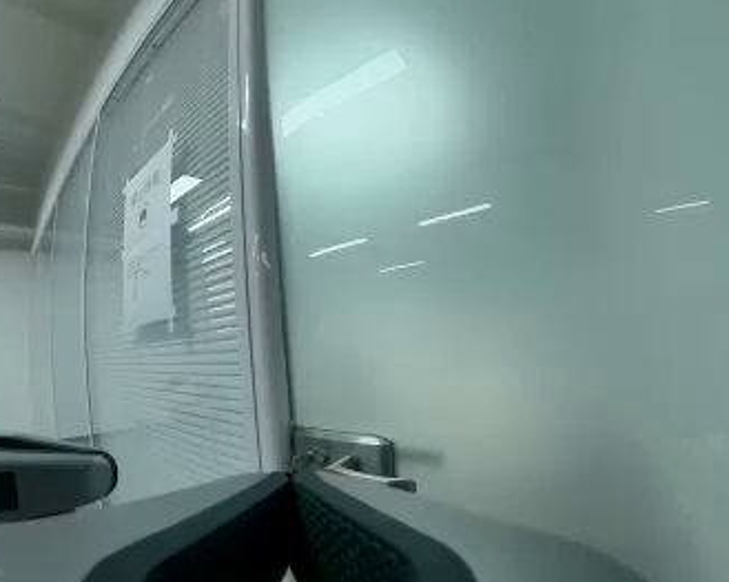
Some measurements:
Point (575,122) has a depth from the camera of 317 millimeters.
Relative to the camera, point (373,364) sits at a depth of 435 millimeters.
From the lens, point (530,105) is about 341 millimeters away.
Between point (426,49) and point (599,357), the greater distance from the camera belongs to point (426,49).
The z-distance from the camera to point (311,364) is 488 millimeters.
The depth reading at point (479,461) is 354 millimeters.
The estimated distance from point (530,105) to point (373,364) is 360 millimeters.
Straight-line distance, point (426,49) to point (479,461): 517 millimeters.
